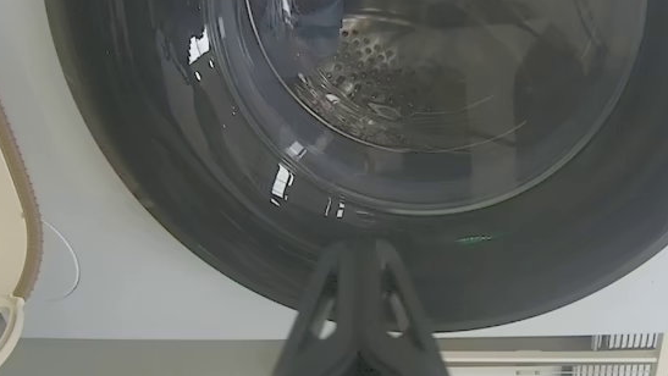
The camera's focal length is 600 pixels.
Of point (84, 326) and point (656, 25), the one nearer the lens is point (656, 25).
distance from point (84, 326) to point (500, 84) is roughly 46.0 centimeters
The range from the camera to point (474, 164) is 45.6 centimeters.
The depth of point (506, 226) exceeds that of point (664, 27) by 7.9 centimeters.
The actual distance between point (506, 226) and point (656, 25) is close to 17.3 centimeters.
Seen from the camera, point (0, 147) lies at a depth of 48.0 centimeters.
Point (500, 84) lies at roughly 43.4 centimeters from the camera.
